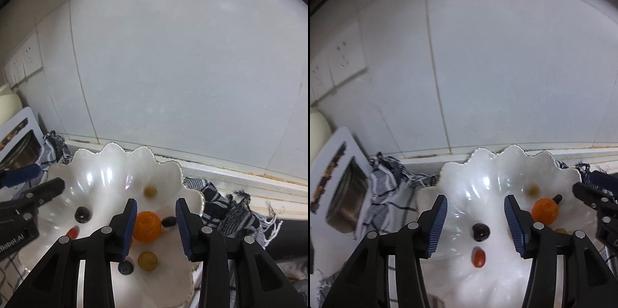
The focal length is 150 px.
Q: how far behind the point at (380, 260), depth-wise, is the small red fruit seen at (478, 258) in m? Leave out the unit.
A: 0.116
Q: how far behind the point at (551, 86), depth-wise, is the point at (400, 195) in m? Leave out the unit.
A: 0.087
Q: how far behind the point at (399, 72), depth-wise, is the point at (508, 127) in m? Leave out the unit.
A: 0.067
